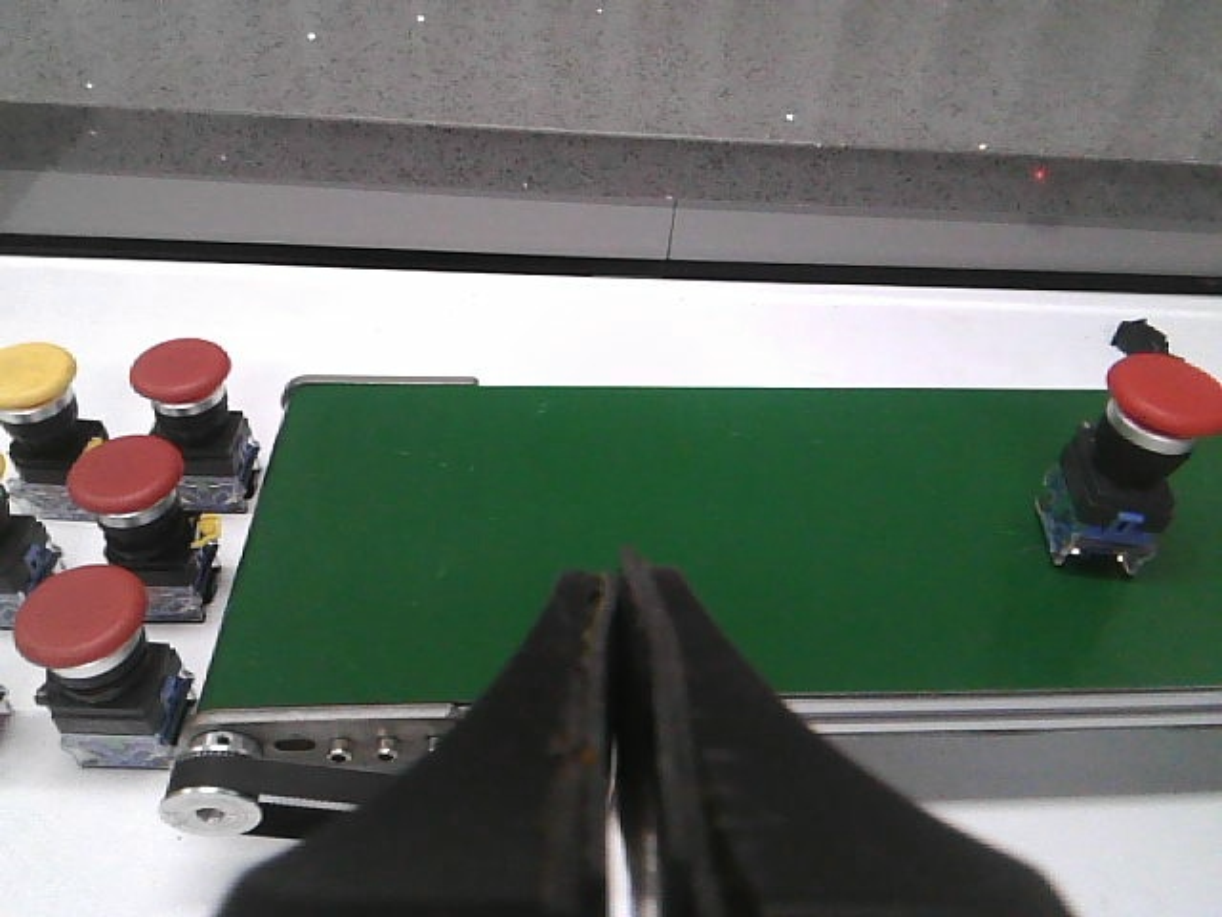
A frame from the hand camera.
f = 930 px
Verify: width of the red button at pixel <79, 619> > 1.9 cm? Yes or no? yes
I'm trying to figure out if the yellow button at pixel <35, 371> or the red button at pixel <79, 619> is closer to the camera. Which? the red button
